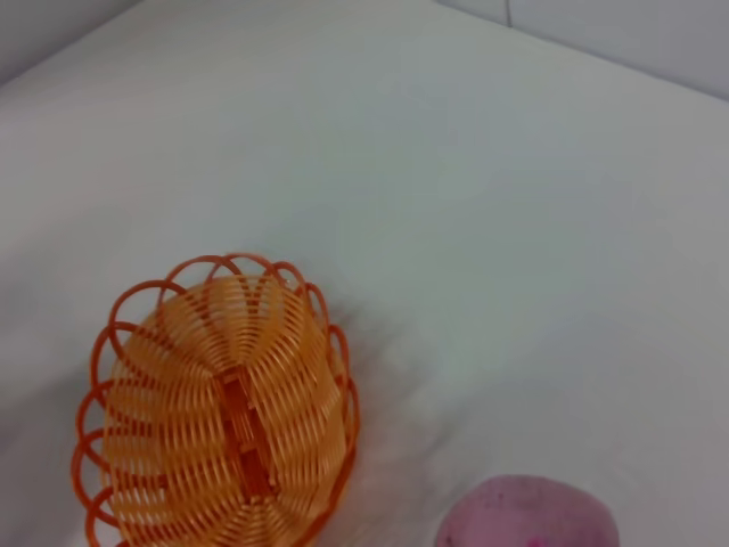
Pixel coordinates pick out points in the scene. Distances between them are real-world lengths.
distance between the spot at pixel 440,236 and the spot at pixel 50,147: 37 centimeters
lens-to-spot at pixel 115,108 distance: 60 centimeters
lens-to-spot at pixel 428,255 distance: 38 centimeters
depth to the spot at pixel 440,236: 39 centimeters
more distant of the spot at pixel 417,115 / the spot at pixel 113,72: The spot at pixel 113,72
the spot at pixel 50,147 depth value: 58 centimeters
